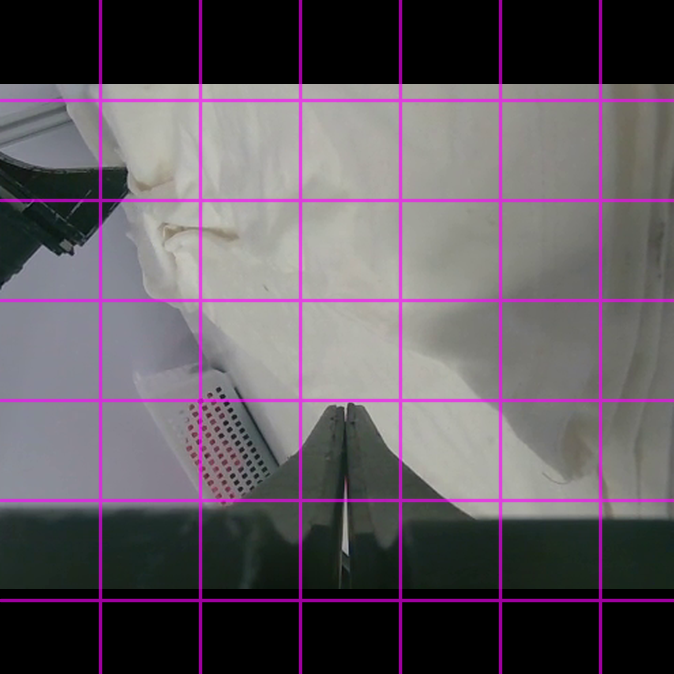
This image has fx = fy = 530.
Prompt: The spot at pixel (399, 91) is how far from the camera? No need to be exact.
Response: Roughly 131 mm

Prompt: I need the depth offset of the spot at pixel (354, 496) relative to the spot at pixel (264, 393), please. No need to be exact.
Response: Roughly -438 mm

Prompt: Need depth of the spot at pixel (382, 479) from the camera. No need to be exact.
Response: Roughly 90 mm

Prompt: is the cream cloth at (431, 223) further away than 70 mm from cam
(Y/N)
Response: Y

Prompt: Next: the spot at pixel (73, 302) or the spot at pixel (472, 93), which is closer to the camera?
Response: The spot at pixel (472, 93)

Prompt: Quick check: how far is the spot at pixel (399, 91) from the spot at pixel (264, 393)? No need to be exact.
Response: Roughly 415 mm

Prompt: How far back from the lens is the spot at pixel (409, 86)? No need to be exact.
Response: Roughly 127 mm

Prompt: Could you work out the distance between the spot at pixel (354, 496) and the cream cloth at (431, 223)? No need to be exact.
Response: Roughly 86 mm

